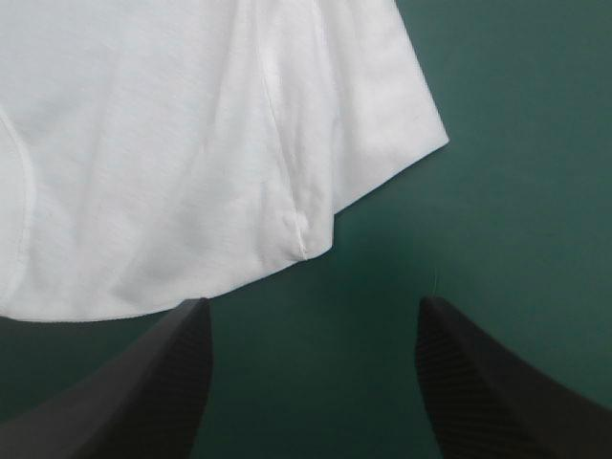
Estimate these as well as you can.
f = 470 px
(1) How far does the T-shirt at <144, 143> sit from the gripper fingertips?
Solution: 6.6 in.
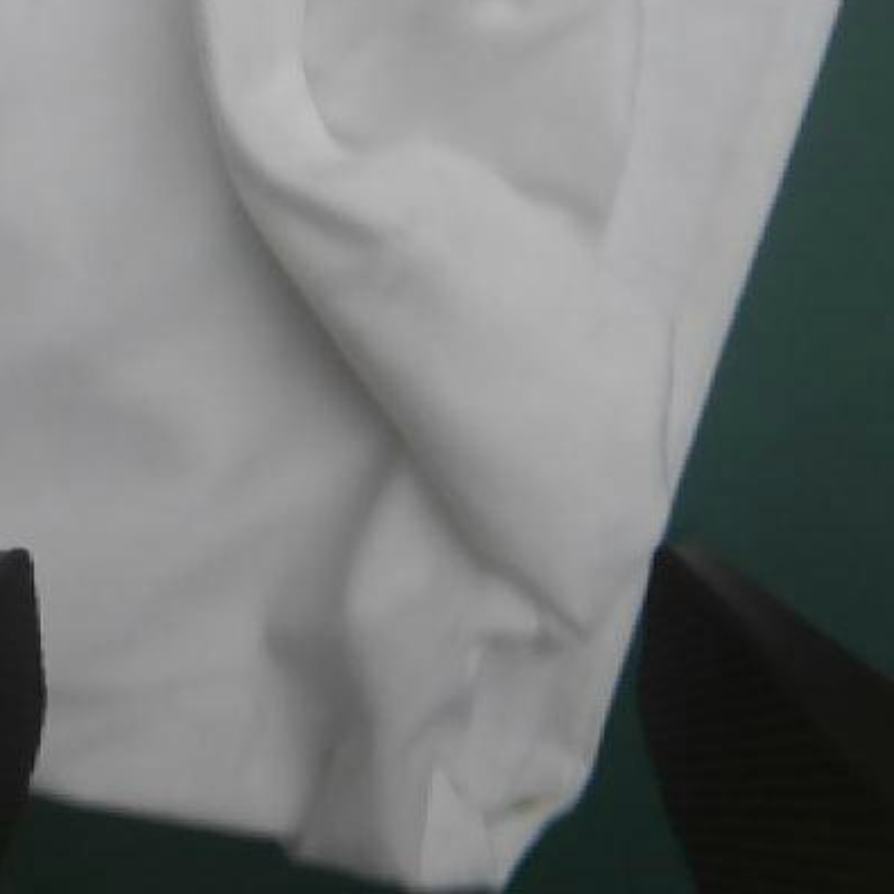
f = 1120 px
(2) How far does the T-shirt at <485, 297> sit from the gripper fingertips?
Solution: 4.4 in.
